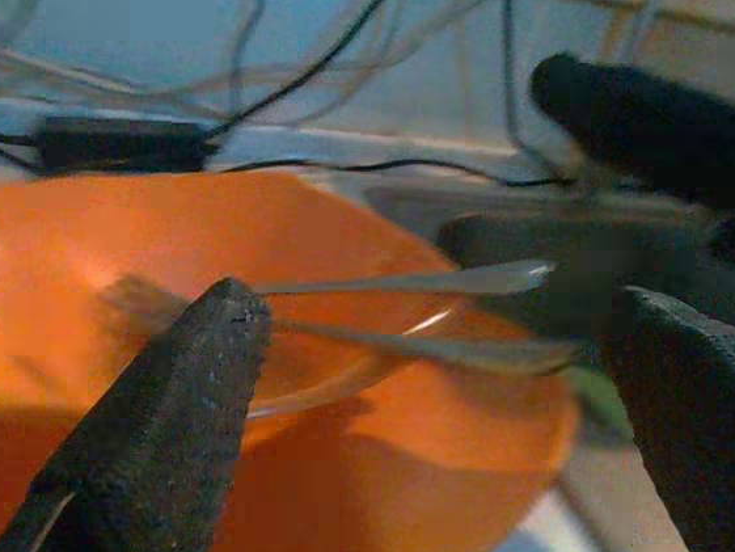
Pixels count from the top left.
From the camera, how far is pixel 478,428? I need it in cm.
about 20.1 centimeters
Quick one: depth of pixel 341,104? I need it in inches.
about 20.0 inches
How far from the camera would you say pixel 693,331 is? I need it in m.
about 0.075 meters
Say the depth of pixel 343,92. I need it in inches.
about 19.7 inches
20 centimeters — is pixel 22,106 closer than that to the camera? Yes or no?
no
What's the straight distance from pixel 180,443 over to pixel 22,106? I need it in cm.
about 47.6 centimeters
